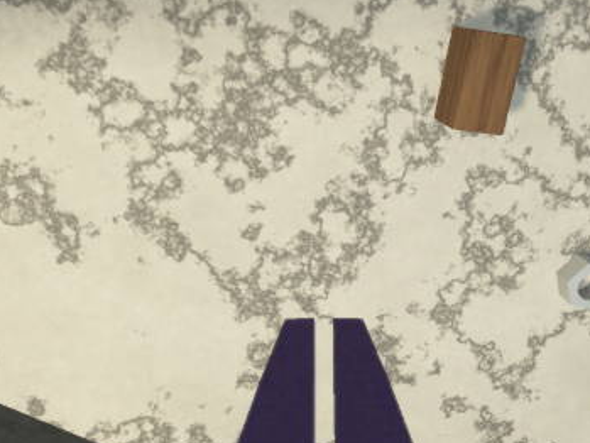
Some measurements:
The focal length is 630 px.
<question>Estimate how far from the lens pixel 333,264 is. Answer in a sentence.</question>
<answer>Relative to the camera, pixel 333,264 sits at a depth of 505 mm.</answer>
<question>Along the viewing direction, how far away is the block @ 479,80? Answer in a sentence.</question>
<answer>The camera is separated from the block @ 479,80 by 422 mm.</answer>
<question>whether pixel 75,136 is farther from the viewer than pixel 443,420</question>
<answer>Nope.</answer>
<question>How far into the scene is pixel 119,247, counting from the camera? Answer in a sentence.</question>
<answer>In camera coordinates, pixel 119,247 has a depth of 484 mm.</answer>
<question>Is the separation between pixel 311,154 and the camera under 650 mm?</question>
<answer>Yep.</answer>
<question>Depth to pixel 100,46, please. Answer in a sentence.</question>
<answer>The depth of pixel 100,46 is 435 mm.</answer>
